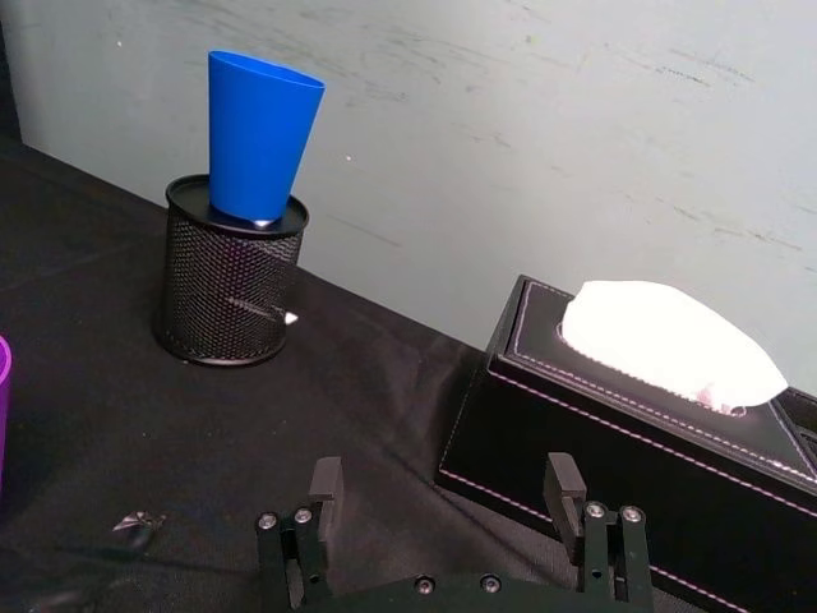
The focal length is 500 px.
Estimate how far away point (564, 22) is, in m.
0.545
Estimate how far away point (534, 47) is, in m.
0.565
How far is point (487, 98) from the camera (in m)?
0.603
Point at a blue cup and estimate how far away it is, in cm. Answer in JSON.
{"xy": [264, 102], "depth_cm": 25.5}
